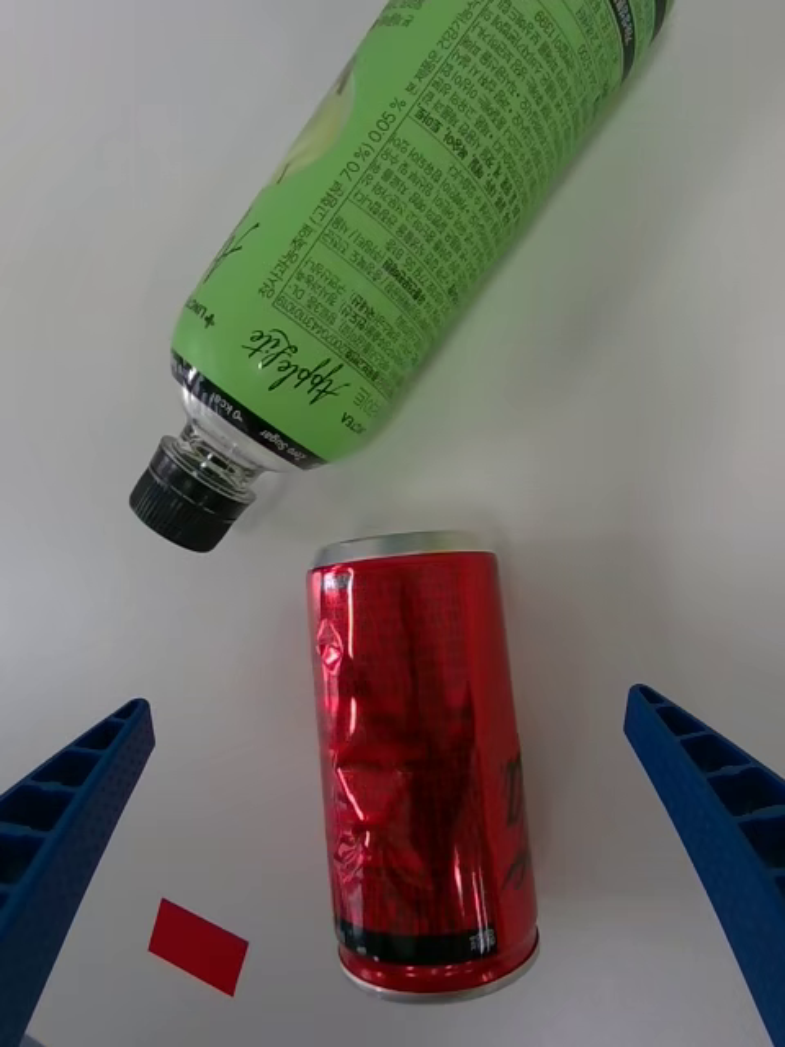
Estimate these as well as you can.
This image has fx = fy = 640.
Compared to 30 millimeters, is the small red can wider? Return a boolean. true
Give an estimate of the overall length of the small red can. 103 millimeters
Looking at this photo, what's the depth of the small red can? 148 millimeters
